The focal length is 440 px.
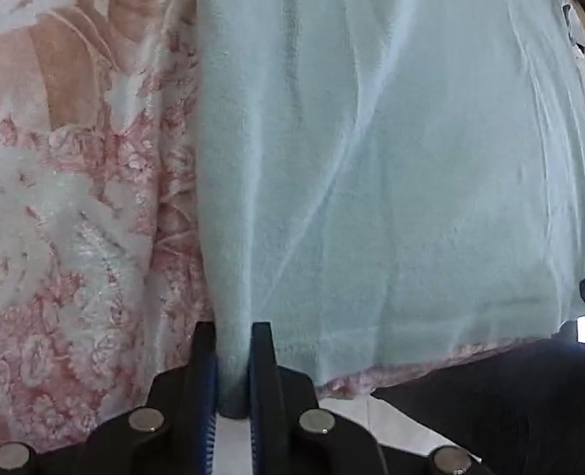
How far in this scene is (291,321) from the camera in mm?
135

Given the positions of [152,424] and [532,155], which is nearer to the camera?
[152,424]

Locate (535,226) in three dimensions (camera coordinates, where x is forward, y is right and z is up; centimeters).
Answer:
(23.1, 14.5, 0.6)

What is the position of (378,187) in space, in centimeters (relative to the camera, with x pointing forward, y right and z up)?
(16.3, 3.3, 1.9)

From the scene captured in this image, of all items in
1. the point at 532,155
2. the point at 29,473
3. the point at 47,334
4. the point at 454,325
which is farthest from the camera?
the point at 532,155

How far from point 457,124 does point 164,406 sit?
177mm

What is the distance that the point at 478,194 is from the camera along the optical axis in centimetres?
19.6

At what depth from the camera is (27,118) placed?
10.5 centimetres

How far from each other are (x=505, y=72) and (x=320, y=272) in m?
0.191

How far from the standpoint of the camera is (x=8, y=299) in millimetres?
97

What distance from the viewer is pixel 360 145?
158 mm

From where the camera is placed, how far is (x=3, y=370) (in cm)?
9.5

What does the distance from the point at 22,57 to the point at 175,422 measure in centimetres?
11.1

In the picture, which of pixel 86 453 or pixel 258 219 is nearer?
pixel 86 453

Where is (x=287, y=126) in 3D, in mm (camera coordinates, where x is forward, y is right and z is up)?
(135, -1, 35)

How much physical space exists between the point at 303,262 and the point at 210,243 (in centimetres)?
3.6

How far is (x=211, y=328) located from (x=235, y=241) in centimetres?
2.4

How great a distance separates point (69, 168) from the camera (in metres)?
0.113

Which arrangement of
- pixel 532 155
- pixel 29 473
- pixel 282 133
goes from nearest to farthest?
pixel 29 473
pixel 282 133
pixel 532 155

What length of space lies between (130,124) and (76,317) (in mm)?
61

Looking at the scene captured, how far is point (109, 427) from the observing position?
6.9 centimetres

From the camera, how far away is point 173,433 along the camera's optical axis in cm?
7.5

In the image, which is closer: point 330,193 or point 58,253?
point 58,253
